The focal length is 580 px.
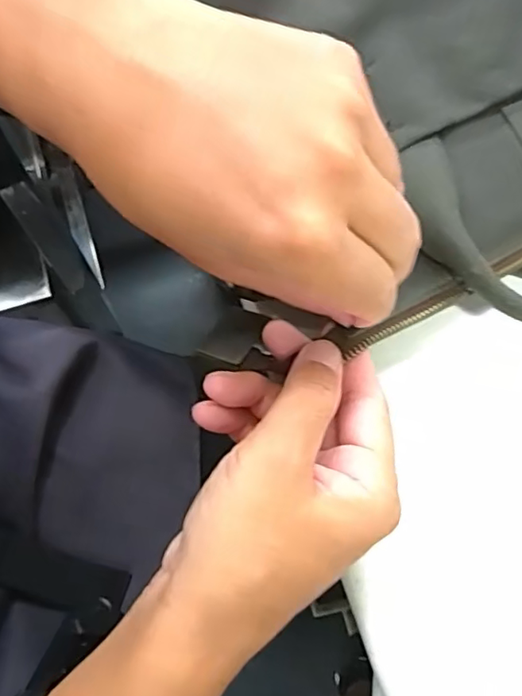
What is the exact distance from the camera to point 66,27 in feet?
0.588

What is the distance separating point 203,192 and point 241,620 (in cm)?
14.0

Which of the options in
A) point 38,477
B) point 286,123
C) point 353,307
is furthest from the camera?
point 38,477

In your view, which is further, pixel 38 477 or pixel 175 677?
pixel 38 477

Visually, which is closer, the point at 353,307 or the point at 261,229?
the point at 261,229

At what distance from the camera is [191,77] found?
0.585 feet

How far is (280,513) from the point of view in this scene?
0.195 m

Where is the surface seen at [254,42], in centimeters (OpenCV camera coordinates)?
(-0.2, -8.8, 18.3)

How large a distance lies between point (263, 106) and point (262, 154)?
0.014 metres

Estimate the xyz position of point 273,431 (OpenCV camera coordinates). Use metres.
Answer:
(0.004, 0.031, 0.207)

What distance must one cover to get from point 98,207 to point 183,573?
3.674 ft

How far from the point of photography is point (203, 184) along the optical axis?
0.176 m

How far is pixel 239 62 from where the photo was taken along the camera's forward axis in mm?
180

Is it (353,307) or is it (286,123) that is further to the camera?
(353,307)

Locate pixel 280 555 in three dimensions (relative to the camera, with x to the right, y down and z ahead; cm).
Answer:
(0.7, 7.3, 19.3)

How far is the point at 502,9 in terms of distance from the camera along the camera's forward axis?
0.906 ft

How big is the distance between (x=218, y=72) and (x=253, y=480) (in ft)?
0.417

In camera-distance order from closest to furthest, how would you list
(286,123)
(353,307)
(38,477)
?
(286,123) < (353,307) < (38,477)

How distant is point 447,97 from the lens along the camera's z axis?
274 millimetres

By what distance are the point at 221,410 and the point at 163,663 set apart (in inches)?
4.06

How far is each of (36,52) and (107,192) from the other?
0.042 meters

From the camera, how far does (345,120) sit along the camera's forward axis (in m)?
0.177

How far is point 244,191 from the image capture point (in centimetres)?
17.3
